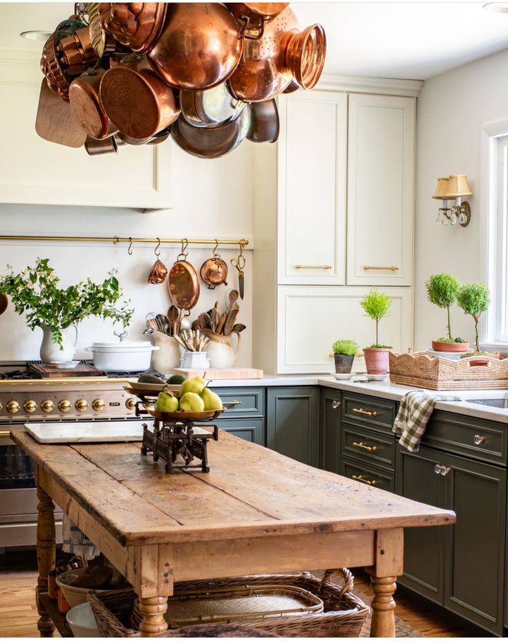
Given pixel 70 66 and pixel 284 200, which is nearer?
pixel 70 66

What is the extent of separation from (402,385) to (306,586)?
67.0 inches

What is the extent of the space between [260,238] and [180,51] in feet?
9.67

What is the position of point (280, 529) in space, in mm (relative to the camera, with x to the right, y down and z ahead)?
(58, 444, 1799)

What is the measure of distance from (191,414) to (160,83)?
90 cm

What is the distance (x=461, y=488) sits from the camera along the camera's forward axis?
334cm

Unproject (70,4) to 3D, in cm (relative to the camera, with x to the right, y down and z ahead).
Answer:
(-81, -140, 372)

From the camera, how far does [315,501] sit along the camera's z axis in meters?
2.02

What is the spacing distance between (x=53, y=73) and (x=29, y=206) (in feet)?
7.50

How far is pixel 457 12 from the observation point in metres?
3.69

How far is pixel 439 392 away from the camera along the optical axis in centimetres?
378

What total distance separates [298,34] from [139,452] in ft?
4.42

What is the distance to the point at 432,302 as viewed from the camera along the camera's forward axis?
4574mm

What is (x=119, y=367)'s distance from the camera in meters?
4.41

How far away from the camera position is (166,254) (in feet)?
16.3

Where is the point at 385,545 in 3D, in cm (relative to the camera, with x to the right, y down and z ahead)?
(31, 52, 197)

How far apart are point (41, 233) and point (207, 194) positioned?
1008 millimetres

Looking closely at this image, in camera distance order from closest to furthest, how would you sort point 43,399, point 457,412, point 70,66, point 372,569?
point 372,569 → point 70,66 → point 457,412 → point 43,399

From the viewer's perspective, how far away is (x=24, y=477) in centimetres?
415

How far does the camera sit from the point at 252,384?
4453mm

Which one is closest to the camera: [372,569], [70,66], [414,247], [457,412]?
[372,569]

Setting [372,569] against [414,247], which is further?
[414,247]

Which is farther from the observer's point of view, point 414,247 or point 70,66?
point 414,247
